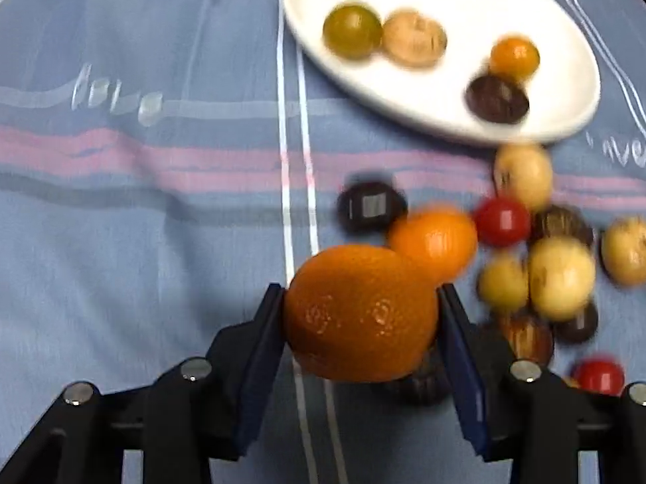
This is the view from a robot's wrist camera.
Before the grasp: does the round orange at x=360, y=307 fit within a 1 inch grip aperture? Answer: no
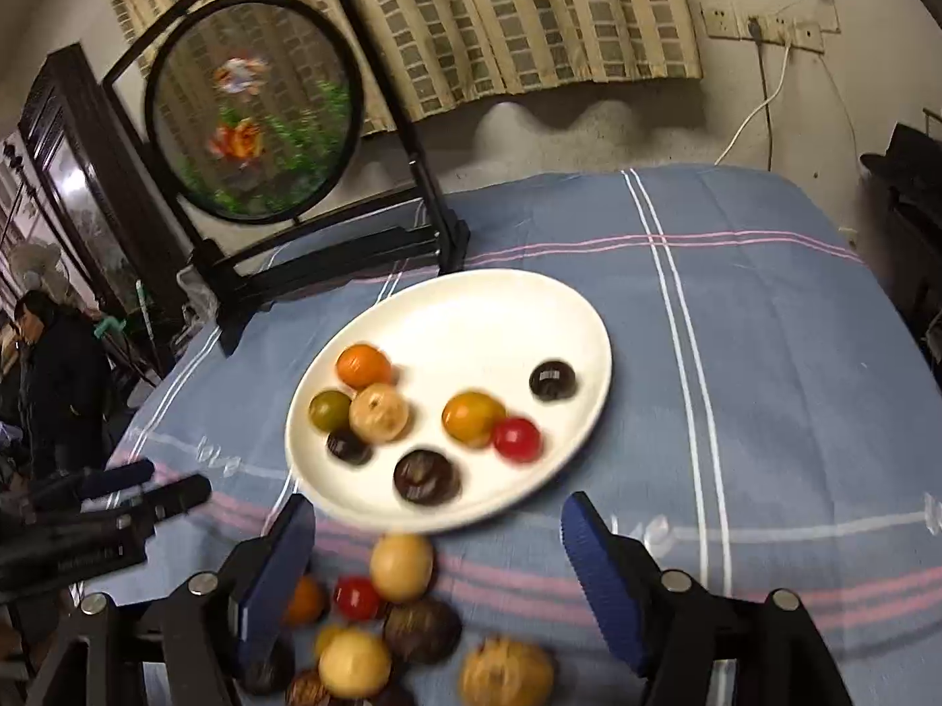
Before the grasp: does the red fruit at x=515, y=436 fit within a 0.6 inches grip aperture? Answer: no
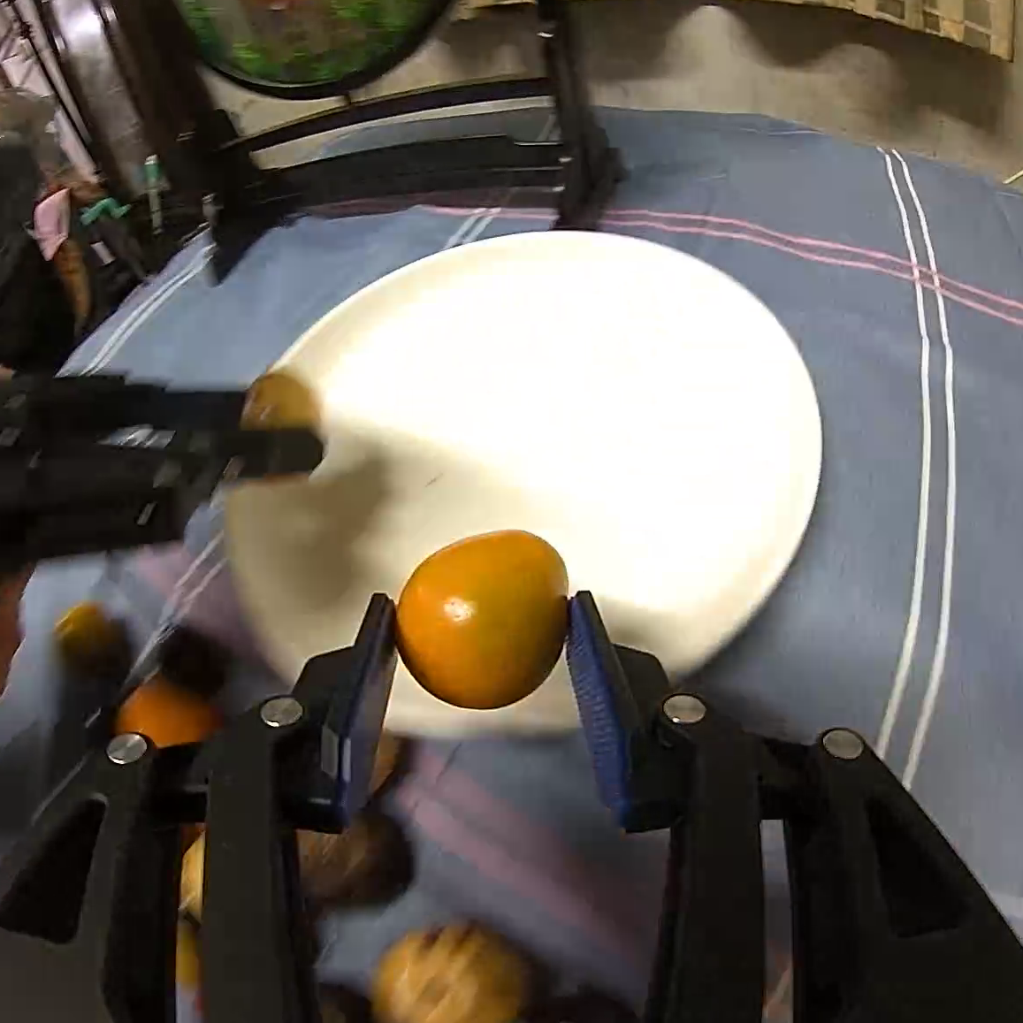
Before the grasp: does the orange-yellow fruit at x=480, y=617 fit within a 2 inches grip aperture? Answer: yes
